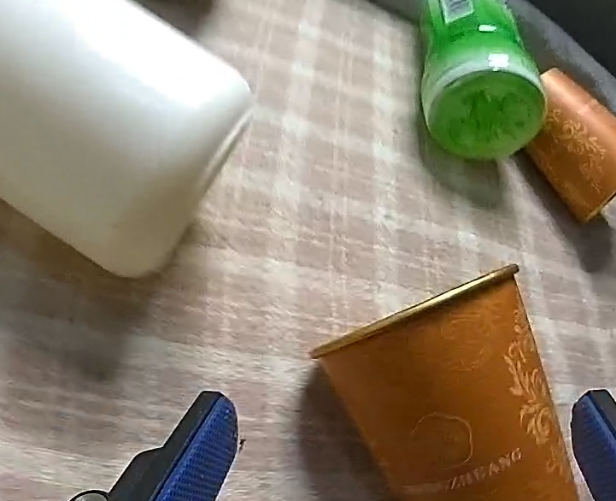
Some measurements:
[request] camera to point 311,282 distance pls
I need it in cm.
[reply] 19.9
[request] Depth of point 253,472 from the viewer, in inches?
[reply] 6.0
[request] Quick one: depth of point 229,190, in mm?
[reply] 204
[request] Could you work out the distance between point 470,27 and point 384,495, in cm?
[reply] 23.2
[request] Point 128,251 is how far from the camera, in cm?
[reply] 13.5
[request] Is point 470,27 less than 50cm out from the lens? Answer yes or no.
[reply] yes
